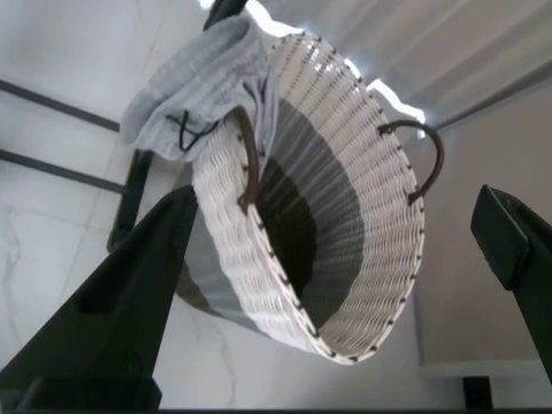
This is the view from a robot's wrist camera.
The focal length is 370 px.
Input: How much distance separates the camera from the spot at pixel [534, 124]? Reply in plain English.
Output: The camera sees the spot at pixel [534, 124] at a depth of 103.8 cm.
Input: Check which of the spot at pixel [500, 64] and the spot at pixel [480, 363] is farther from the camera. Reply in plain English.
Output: Between the spot at pixel [480, 363] and the spot at pixel [500, 64], the one that lies farther from the camera is the spot at pixel [500, 64].
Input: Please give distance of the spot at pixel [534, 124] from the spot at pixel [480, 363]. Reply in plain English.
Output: As the crow flies, the spot at pixel [534, 124] to the spot at pixel [480, 363] is 70.5 cm.
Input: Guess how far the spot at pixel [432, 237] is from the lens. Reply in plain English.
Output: Looking through the camera, the spot at pixel [432, 237] is about 118.7 cm away.
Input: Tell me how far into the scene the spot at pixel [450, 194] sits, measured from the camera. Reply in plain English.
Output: The distance between the lens and the spot at pixel [450, 194] is 118.6 cm.
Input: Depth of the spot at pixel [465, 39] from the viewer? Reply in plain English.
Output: The distance from the camera to the spot at pixel [465, 39] is 117.9 cm.
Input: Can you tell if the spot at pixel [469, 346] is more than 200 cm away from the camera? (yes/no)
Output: no
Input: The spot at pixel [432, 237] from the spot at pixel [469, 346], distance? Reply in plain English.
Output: As the crow flies, the spot at pixel [432, 237] to the spot at pixel [469, 346] is 34.8 cm.
